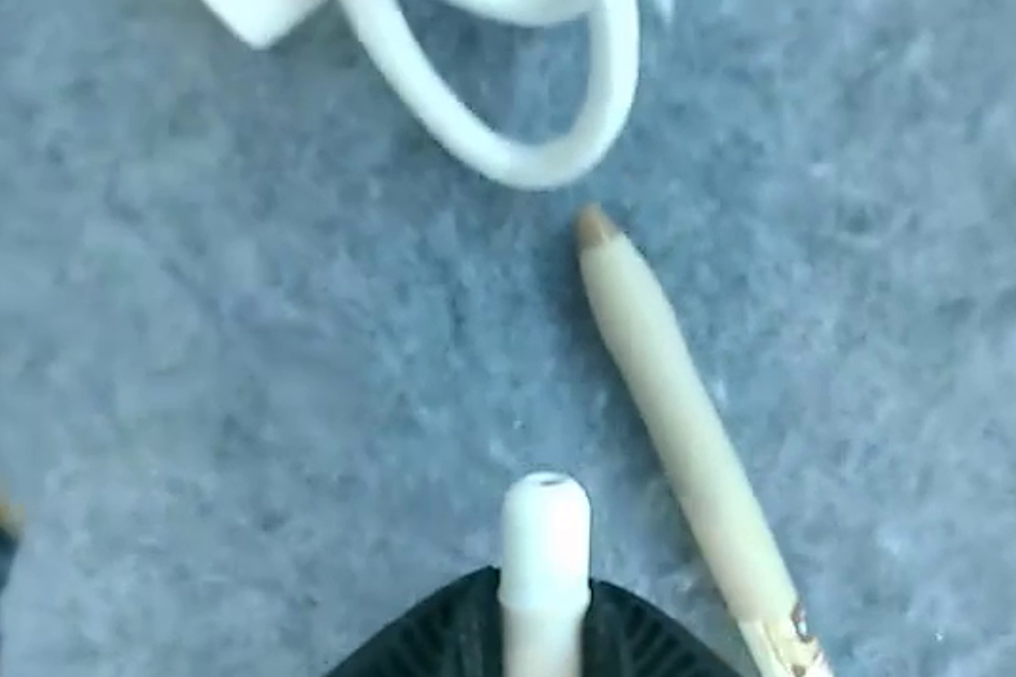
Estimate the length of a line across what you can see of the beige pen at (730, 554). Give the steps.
Real size ≈ 1.1 cm
Edge pixels: (708, 565), (772, 534)
Size in the image = √((772 - 708)² + (565 - 534)²) = 71 px
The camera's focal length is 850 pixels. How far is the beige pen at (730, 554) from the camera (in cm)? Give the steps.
Depth = focal length · real size / size in the image = 850 · 1.1 / 71 = 13.2 cm
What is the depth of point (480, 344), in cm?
13.0
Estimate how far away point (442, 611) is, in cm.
11.5
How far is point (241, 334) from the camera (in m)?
0.130
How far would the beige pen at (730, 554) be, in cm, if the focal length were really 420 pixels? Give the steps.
Depth = focal length · real size / size in the image = 420 · 1.1 / 71 = 6.5 cm
